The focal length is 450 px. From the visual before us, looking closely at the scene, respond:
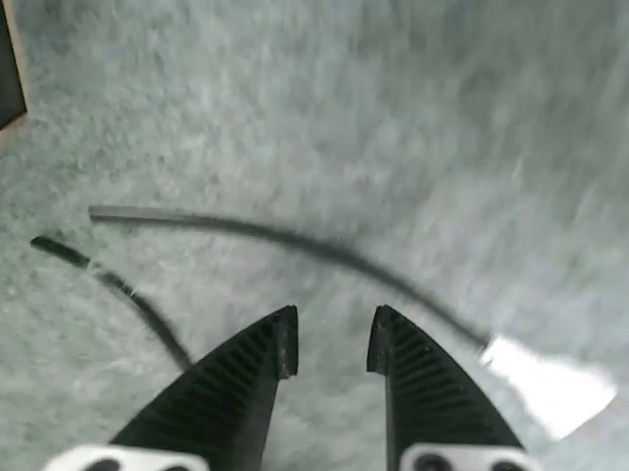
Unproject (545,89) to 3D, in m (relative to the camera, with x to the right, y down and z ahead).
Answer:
(0.062, -0.039, 0.120)

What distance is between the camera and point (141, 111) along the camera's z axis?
131 mm

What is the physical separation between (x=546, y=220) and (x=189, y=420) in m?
0.115

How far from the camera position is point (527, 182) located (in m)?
0.131

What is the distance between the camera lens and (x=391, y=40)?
0.117 m

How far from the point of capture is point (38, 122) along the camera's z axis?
0.135m

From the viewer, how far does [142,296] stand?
160 mm

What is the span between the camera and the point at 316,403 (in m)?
0.177

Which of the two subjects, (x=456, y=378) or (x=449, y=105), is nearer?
(x=456, y=378)

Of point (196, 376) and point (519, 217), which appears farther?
point (519, 217)

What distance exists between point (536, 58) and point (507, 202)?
41mm

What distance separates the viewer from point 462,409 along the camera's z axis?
0.086 metres

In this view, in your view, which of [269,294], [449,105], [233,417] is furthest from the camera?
[269,294]

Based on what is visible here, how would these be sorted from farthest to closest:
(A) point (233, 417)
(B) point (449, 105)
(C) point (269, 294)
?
(C) point (269, 294), (B) point (449, 105), (A) point (233, 417)

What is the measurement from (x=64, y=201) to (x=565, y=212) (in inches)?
6.14

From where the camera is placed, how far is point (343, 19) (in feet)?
0.380

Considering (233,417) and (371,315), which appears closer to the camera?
(233,417)

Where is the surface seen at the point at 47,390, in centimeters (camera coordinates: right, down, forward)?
(-10.8, 6.3, 18.4)

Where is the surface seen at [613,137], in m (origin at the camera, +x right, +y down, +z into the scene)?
(0.084, -0.028, 0.124)

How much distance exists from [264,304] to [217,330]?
0.022 meters

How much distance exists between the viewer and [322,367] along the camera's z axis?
0.552ft

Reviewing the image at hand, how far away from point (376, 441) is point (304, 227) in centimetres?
10.1

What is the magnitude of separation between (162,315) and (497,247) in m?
0.118
